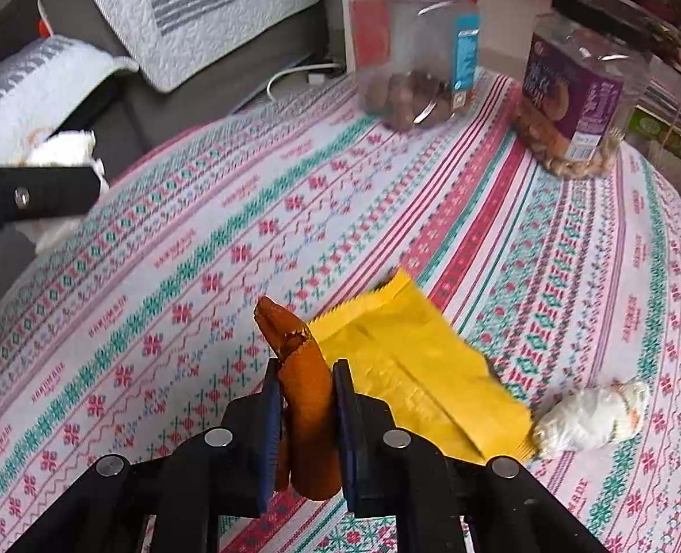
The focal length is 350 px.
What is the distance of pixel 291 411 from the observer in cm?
9.7

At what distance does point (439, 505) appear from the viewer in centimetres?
5.5

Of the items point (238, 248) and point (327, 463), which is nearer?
point (327, 463)

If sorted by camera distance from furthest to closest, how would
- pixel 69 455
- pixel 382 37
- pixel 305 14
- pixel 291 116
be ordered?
pixel 305 14 → pixel 291 116 → pixel 382 37 → pixel 69 455

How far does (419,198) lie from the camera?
0.264 meters

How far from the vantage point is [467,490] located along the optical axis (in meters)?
0.066

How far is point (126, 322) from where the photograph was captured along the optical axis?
0.209 metres

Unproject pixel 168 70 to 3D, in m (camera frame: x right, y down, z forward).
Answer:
(-0.314, -0.392, 0.527)

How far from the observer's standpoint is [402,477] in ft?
0.217

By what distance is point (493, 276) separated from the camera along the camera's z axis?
221 mm

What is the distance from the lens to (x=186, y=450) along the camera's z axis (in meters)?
0.066

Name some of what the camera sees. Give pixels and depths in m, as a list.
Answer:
- orange peel (308, 398): 0.097 m
- yellow wrapper (420, 375): 0.165 m

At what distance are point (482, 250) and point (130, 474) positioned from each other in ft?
0.772

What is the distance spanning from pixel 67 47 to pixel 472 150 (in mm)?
597

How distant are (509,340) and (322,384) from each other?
0.143m

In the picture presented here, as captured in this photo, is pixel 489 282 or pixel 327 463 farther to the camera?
pixel 489 282

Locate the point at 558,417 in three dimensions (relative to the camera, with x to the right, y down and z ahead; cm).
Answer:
(11.5, 7.2, 14.9)

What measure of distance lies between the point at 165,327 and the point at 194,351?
0.029 meters
